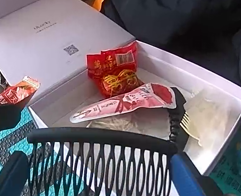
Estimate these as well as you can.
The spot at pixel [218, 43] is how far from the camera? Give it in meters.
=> 0.318m
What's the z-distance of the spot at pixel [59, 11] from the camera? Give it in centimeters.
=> 38.9cm
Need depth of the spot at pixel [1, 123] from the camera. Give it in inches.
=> 5.1in
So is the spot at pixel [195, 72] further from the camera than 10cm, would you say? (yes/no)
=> yes
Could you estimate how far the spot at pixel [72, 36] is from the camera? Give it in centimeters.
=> 35.1cm
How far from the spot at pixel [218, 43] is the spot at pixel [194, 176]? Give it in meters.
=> 0.287m
